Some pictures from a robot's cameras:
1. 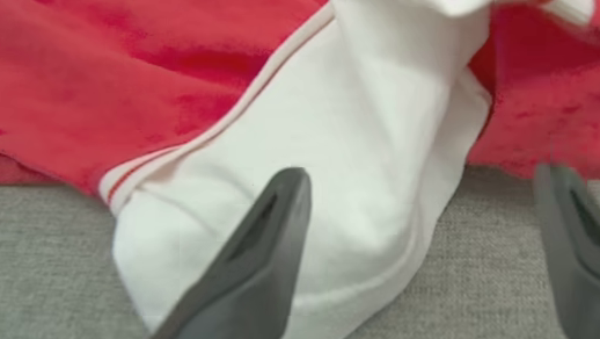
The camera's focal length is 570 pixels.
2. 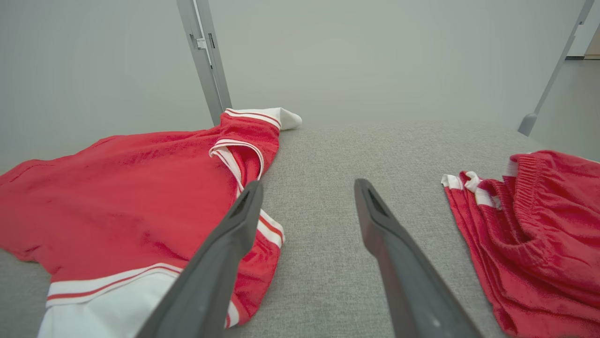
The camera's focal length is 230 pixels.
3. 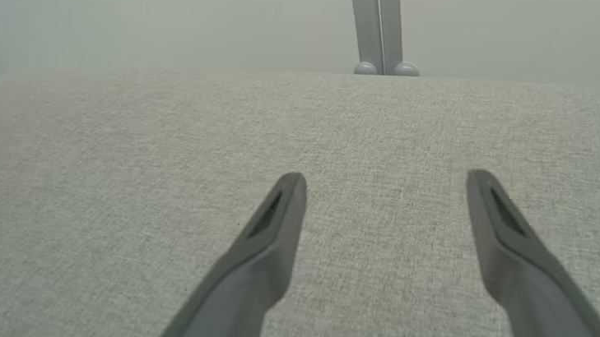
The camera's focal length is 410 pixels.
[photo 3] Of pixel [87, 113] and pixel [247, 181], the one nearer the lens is pixel [247, 181].
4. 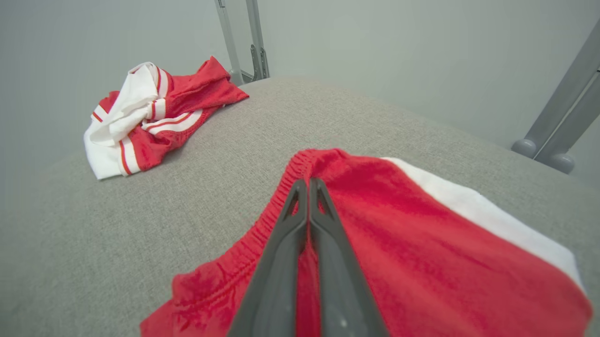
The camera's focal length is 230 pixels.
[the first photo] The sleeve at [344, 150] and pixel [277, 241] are 0.043 meters apart.
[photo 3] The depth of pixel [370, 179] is 0.211 meters.
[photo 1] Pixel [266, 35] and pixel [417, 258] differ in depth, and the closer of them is pixel [417, 258].
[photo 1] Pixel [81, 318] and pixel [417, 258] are 0.087 meters apart.
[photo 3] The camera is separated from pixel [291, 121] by 0.277 meters.
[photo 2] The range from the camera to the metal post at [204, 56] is 0.625 meters.
